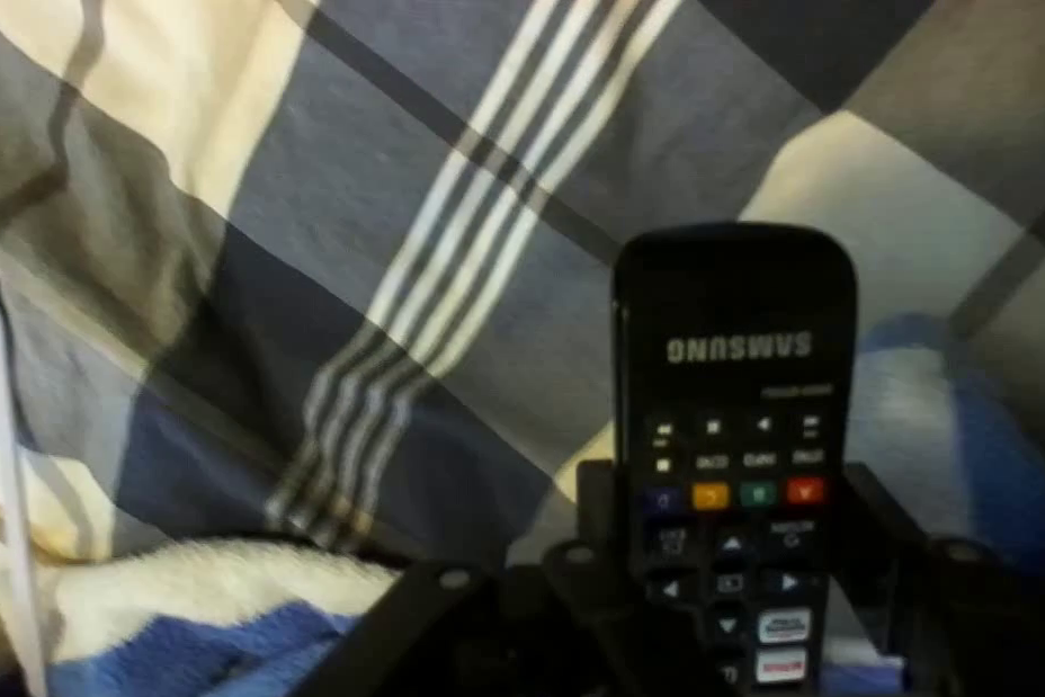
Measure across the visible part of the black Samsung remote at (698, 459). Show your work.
True size ~ 4.1 cm
Edge pixels: (615, 455), (842, 466)
Apparent size = sqrt((842 - 615)**2 + (466 - 455)**2) = 227 px
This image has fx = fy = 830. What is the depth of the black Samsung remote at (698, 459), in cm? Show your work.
Distance = focal length * true size / apparent size = 830 * 4.1 / 227 = 15.0 cm
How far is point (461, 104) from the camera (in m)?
0.271
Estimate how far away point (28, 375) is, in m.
0.331
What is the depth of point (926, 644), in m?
0.116
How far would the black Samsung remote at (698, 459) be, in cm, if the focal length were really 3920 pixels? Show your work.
Distance = focal length * true size / apparent size = 3920 * 4.1 / 227 = 70.8 cm
